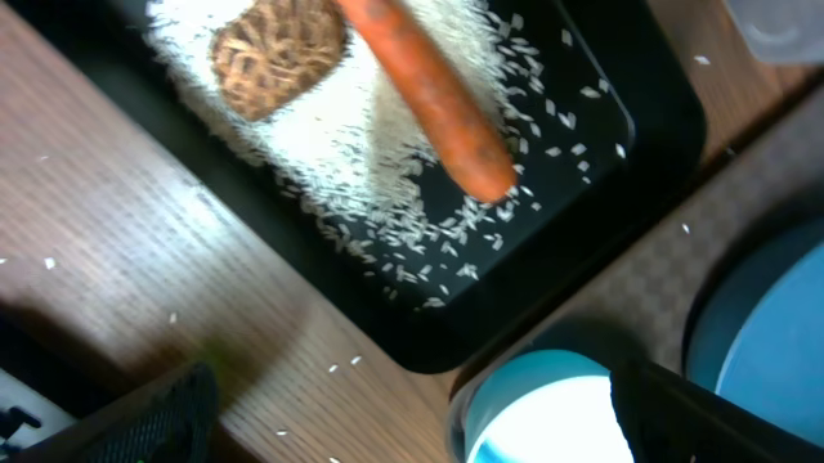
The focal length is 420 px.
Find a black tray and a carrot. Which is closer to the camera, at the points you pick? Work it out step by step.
Black tray: at (564, 242), depth ≈ 22.3 cm
Carrot: at (465, 139), depth ≈ 18.6 cm
Depths: 18.6 < 22.3
Closer to the camera: carrot
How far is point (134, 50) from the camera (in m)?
0.18
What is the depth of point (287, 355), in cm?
24.0
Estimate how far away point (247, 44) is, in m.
0.17
